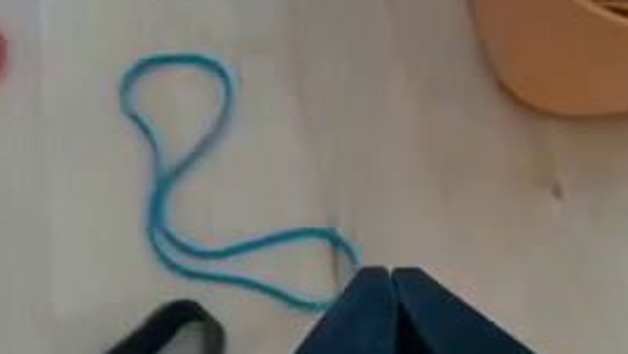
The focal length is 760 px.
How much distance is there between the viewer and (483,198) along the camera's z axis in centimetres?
28.2

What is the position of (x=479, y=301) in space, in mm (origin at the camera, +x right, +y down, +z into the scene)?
(57, 43, 265)

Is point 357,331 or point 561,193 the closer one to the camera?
point 357,331

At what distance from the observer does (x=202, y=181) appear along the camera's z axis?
0.27 meters

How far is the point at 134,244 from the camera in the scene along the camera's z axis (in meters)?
0.26

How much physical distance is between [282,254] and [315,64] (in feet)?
0.26

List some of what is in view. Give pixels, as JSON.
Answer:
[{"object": "blue band", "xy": [162, 188]}]

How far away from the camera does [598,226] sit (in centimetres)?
28.4

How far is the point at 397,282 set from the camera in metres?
0.10

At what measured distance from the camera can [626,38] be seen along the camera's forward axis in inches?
9.05

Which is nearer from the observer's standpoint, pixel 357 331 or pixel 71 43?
pixel 357 331

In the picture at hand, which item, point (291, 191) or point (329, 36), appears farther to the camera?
point (329, 36)

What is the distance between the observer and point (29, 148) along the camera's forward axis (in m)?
0.27

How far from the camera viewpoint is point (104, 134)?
274 mm

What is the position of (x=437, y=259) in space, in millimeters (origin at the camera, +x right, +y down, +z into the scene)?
(43, 29, 270)

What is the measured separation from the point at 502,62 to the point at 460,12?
3.8 centimetres
